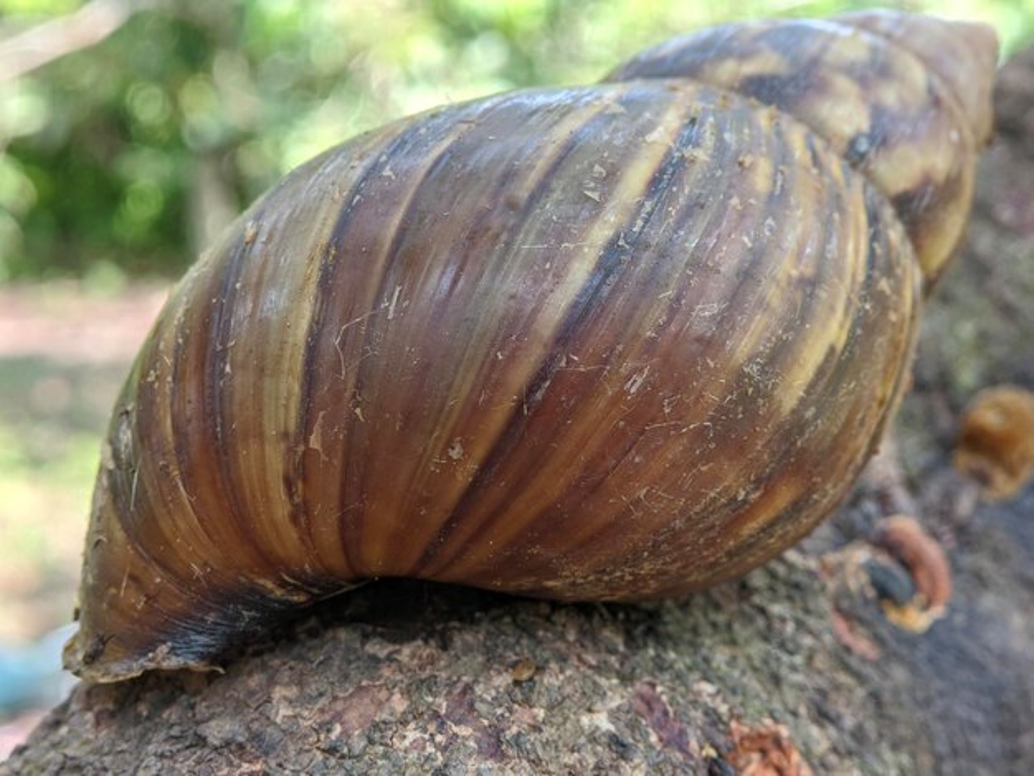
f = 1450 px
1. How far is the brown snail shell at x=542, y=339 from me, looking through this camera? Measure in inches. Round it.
About 5 inches from the camera.
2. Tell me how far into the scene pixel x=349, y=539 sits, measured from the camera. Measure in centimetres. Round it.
Maybe 13 centimetres.
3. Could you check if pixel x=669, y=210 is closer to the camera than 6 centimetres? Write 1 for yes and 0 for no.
0
